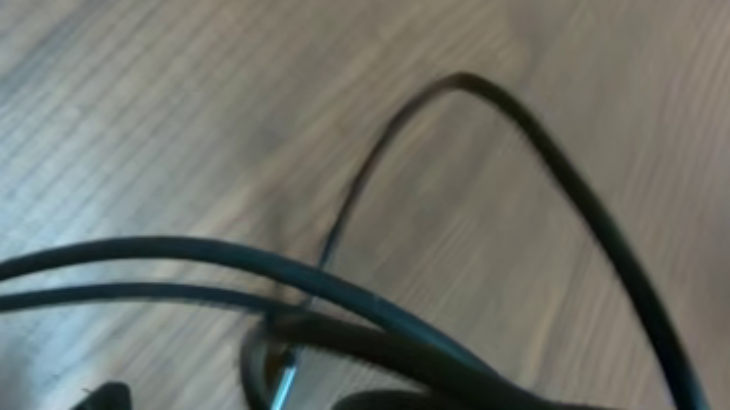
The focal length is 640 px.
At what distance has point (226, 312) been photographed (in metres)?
0.254

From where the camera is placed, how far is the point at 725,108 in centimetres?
48.2

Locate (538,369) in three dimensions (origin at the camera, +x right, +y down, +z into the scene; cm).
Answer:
(8.7, 8.3, 33.0)

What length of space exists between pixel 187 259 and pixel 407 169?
0.398 feet

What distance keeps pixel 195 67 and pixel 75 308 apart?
11.4 centimetres

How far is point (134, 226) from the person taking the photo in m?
0.243

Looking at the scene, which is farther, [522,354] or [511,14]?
[511,14]

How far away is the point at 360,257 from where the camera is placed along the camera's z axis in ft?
0.959

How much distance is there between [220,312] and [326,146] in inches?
3.67

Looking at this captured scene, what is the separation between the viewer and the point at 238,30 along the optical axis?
28.9cm

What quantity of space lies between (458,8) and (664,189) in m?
0.179

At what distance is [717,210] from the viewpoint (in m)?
0.445

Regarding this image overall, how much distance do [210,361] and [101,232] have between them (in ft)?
0.215

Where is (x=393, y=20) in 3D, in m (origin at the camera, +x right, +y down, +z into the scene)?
(0.014, -0.098, 0.339)

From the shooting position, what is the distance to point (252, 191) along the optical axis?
0.273 metres

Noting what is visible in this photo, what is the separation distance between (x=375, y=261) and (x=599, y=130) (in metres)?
0.189

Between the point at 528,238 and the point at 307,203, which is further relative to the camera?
the point at 528,238

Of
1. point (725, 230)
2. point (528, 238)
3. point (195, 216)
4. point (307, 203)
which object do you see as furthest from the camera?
point (725, 230)

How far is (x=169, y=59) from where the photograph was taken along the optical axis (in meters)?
0.268

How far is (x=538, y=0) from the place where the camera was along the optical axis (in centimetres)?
40.5

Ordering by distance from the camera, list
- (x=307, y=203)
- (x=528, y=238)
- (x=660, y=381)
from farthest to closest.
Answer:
1. (x=660, y=381)
2. (x=528, y=238)
3. (x=307, y=203)

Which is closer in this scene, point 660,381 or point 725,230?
point 660,381

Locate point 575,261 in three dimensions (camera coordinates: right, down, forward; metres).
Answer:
(0.116, 0.031, 0.363)
